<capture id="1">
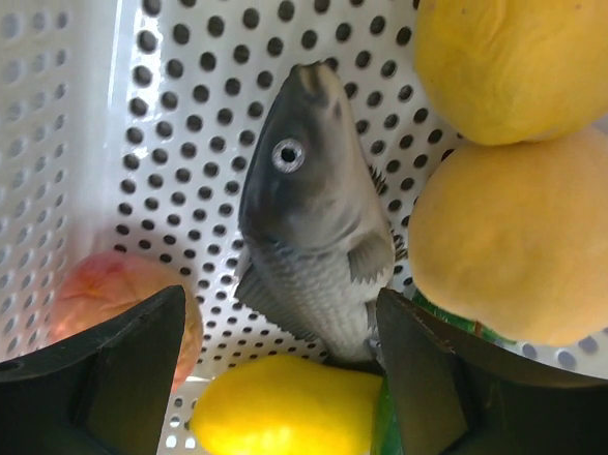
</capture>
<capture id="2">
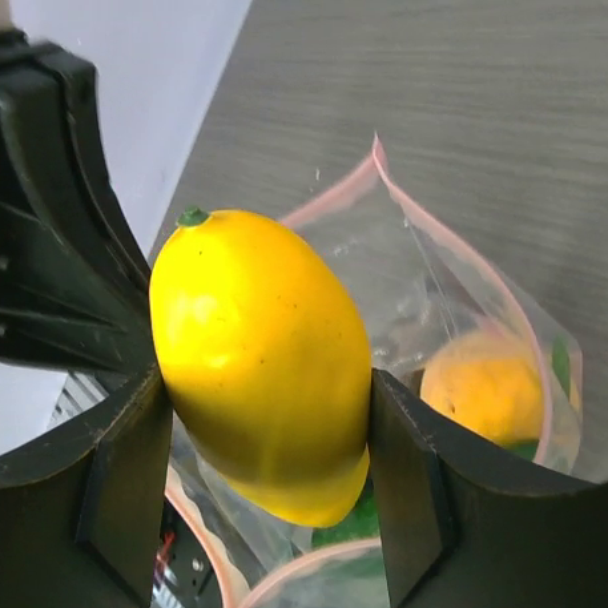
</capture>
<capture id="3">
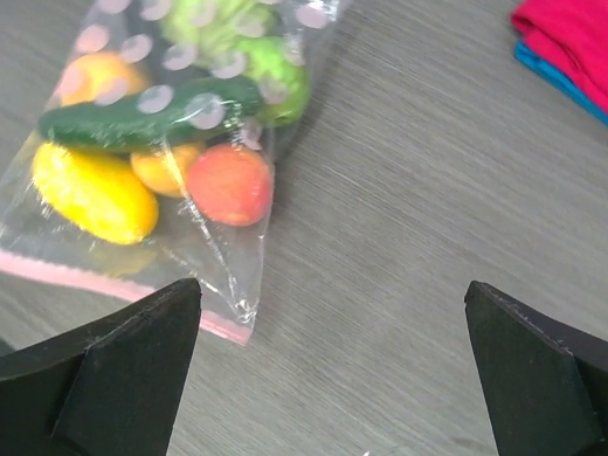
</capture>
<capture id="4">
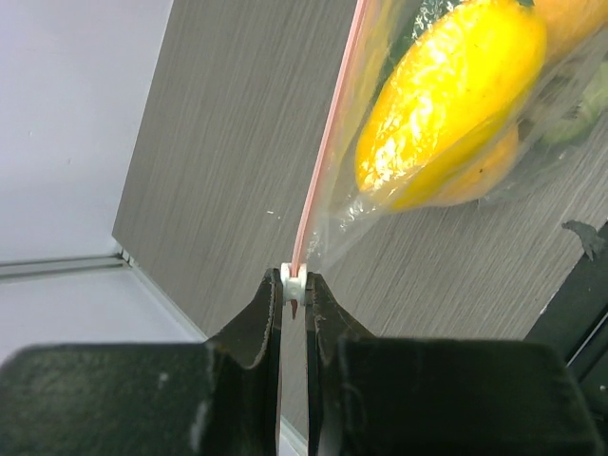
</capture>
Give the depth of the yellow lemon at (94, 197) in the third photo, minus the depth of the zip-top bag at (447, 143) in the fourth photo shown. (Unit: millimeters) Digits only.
200
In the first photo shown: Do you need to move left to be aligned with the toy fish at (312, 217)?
No
